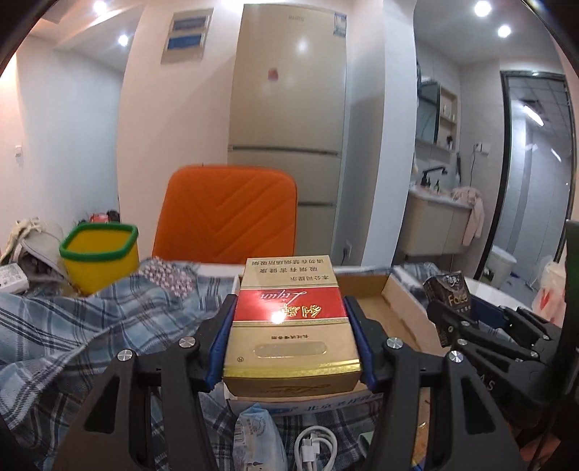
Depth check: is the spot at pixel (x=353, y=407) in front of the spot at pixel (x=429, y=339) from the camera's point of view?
Yes
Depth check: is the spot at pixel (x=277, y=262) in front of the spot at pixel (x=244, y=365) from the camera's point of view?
No
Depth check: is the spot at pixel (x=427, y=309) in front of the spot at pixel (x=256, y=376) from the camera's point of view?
No
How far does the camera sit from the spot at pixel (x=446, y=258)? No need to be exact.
69 inches
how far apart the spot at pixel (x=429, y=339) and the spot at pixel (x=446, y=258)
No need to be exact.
81 inches
